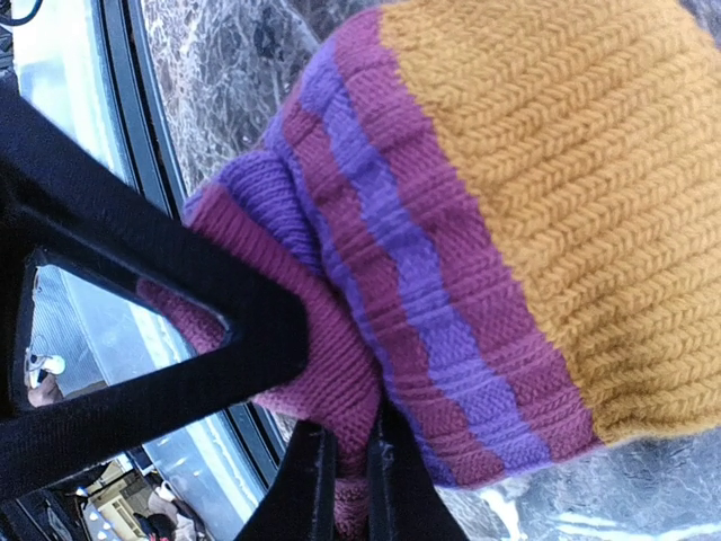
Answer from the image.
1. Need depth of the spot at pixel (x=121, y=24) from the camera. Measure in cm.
12.3 cm
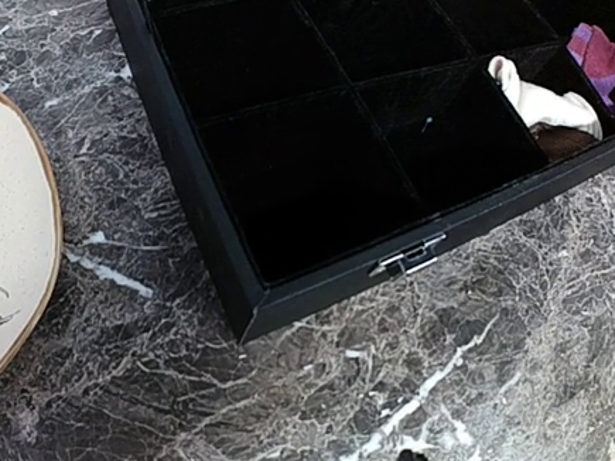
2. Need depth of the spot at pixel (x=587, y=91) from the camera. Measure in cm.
27.6 cm
